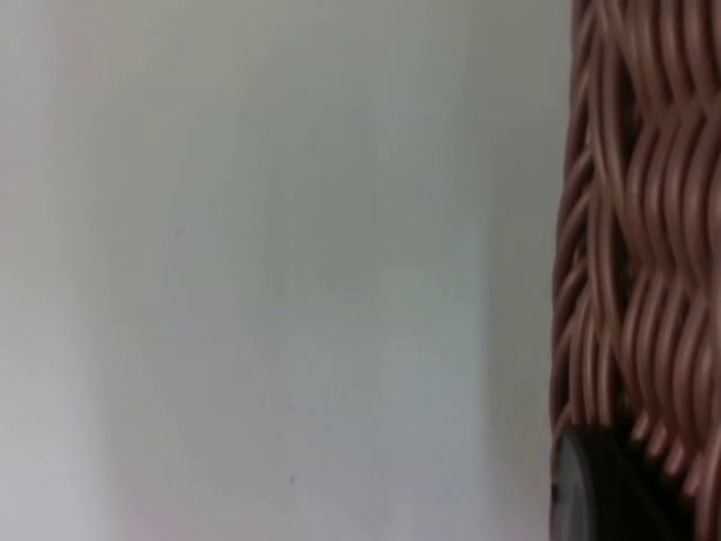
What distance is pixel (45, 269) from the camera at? roughly 20.1 cm
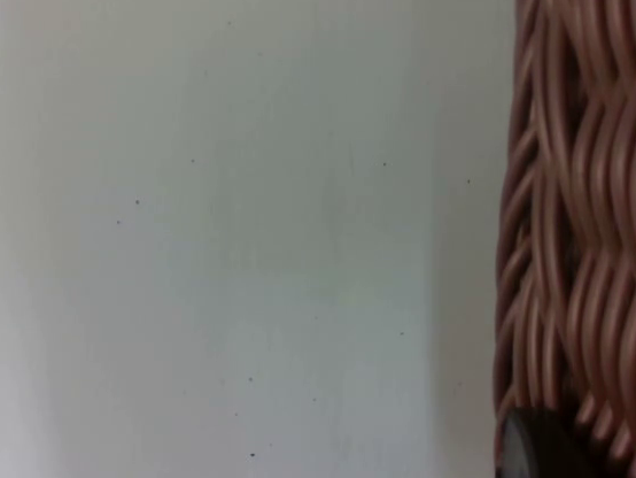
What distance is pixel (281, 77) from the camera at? roughly 23.2 cm
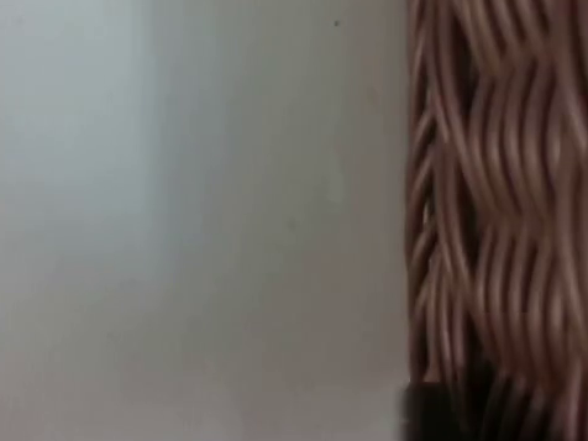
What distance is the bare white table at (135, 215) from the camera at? roughly 12.2 cm
